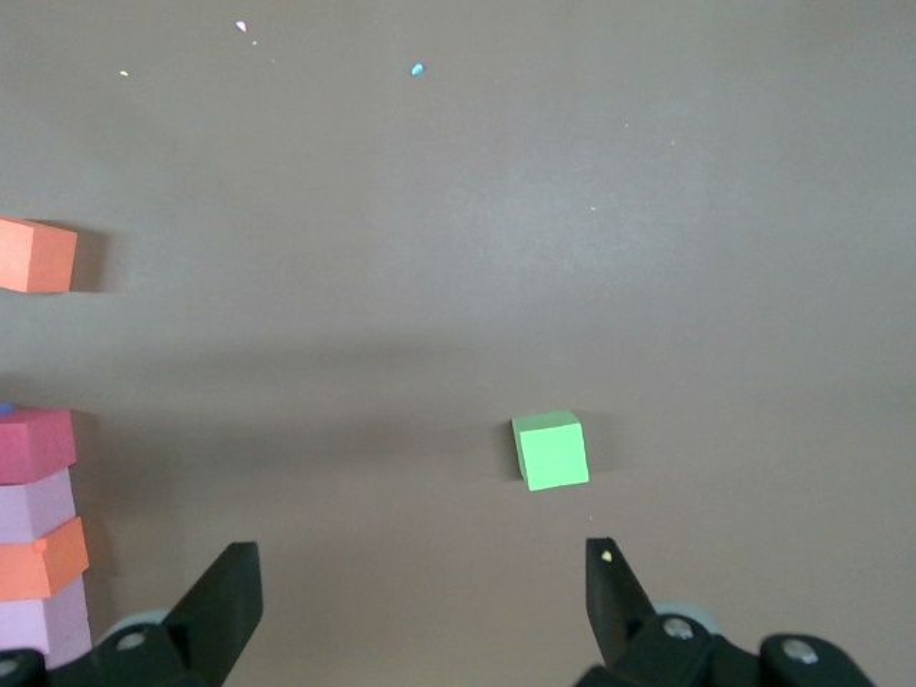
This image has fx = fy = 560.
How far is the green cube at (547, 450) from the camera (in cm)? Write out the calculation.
True size: about 6.1 cm
Opposite edges: (519, 455), (582, 444)
Size in the image = sqrt((582 - 519)^2 + (455 - 444)^2) = 64 px
Distance from the camera = focal length * true size / size in the image = 560 * 6.1 / 64 = 53.4 cm
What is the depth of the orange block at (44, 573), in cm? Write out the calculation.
True size: about 5.8 cm
Opposite edges: (34, 541), (52, 594)
Size in the image = sqrt((52 - 34)^2 + (594 - 541)^2) = 56 px
Distance from the camera = focal length * true size / size in the image = 560 * 5.8 / 56 = 58.0 cm
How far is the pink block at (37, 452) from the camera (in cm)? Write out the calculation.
True size: about 7.0 cm
Opposite edges: (37, 410), (37, 480)
Size in the image = 480 - 410 = 70 px
Distance from the camera = focal length * true size / size in the image = 560 * 7.0 / 70 = 56.0 cm
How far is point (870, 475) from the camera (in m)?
0.59
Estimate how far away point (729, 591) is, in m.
0.61
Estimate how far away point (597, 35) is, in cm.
54.3
